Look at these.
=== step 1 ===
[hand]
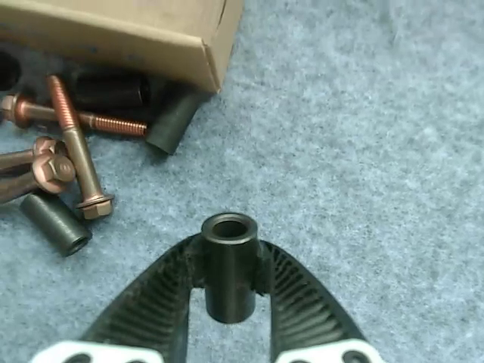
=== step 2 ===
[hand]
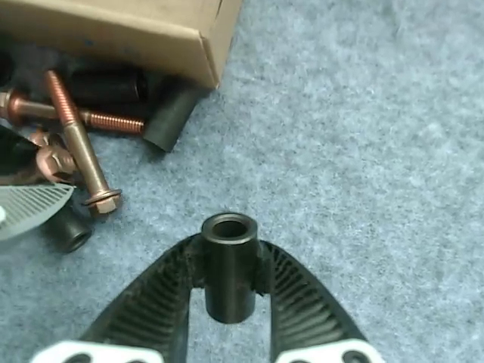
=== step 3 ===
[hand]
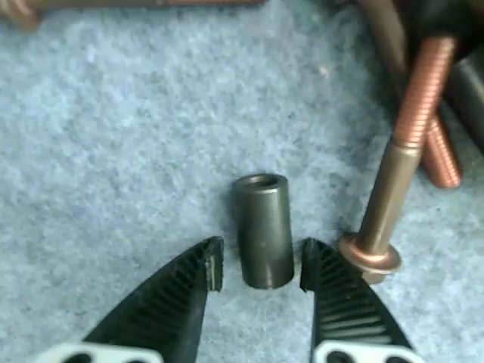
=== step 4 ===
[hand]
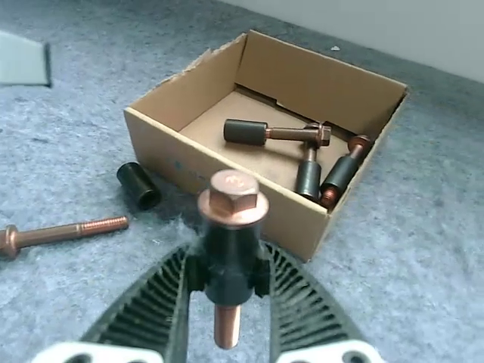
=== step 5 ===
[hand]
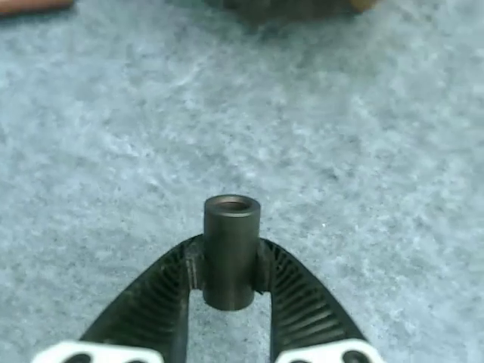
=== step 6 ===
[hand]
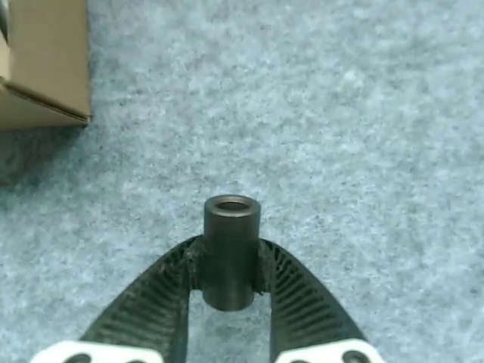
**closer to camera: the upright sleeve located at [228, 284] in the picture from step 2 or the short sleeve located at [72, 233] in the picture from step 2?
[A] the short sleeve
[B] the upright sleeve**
B

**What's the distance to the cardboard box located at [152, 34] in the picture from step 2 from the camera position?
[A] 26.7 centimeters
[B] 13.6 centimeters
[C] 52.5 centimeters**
B

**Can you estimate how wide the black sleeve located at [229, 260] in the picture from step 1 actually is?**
1.9 centimeters.

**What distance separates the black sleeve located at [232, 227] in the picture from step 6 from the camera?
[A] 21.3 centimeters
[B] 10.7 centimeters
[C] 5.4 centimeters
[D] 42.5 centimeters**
B

